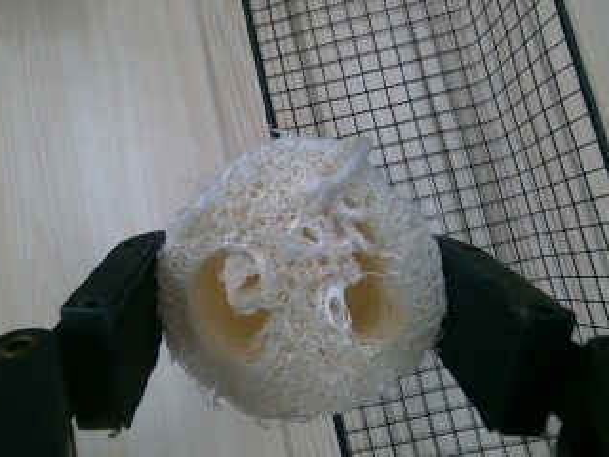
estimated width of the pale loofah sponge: 2.0 inches
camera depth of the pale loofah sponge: 2.8 inches
